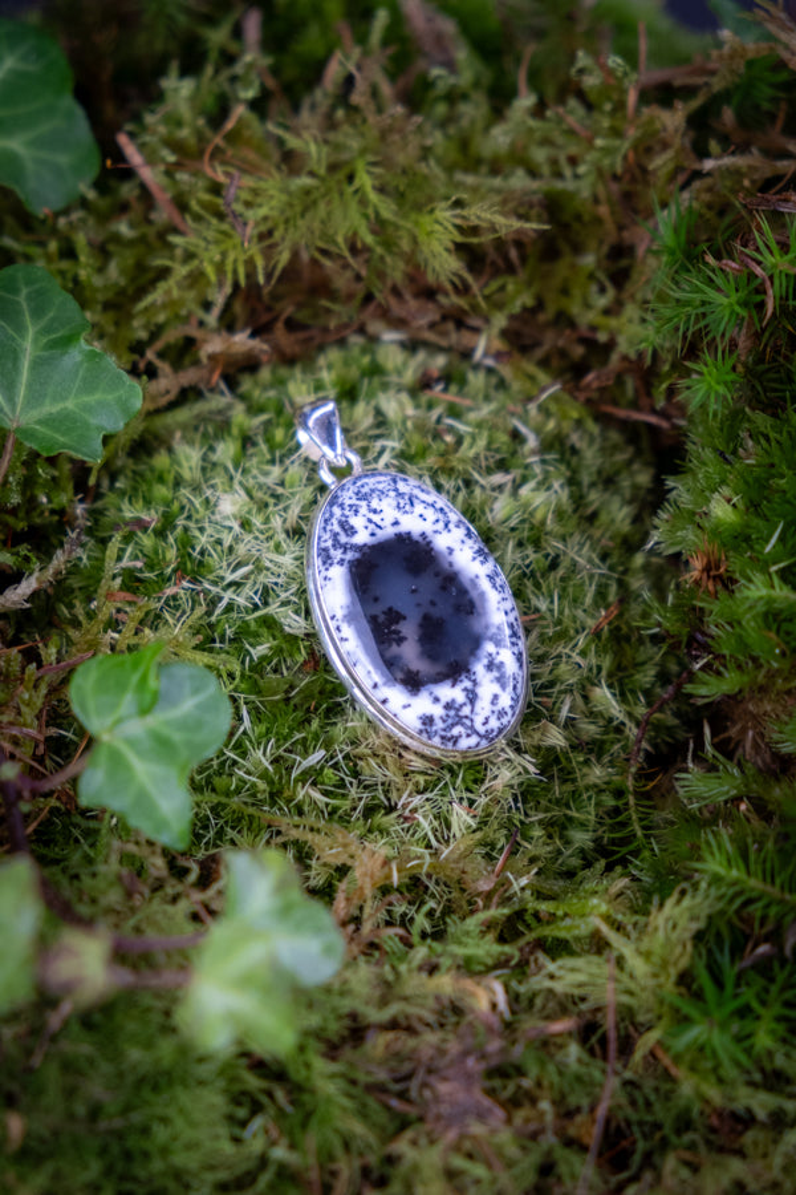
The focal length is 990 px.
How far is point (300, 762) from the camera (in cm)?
12.3
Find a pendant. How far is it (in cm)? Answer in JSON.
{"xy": [411, 603], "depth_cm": 12.6}
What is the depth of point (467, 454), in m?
0.144
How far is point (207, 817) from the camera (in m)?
0.120
